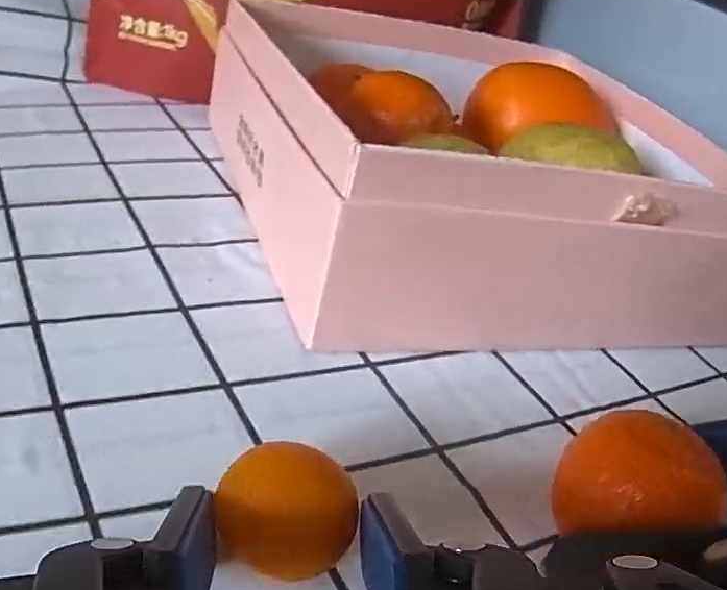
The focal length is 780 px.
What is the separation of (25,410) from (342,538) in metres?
0.094

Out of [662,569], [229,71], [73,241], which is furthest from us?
[229,71]

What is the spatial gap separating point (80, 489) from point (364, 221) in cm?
10.3

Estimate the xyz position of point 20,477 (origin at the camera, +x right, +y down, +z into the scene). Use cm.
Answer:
(-8.0, 4.3, 16.7)

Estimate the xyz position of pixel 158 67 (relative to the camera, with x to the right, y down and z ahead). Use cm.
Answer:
(-11.0, -12.6, 40.4)

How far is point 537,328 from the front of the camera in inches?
10.26

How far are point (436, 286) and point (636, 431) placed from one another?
0.263 ft

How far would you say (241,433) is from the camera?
200 millimetres

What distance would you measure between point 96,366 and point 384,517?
0.112m

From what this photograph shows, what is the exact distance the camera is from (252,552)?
0.463 ft

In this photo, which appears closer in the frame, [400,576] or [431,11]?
[400,576]

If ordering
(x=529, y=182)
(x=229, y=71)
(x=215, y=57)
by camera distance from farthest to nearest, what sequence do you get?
(x=215, y=57), (x=229, y=71), (x=529, y=182)

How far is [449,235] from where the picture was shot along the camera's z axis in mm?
227

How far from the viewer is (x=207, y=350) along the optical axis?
227 mm

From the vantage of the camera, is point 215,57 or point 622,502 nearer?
point 622,502

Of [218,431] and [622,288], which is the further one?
[622,288]

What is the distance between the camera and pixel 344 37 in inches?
15.05

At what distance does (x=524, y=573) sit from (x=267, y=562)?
63mm

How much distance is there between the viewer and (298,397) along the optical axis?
217 mm

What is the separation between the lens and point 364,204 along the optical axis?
8.35 inches

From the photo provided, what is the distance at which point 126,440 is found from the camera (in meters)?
0.187

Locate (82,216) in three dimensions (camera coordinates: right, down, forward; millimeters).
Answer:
(-105, -30, 279)

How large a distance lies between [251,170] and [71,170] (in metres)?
0.081
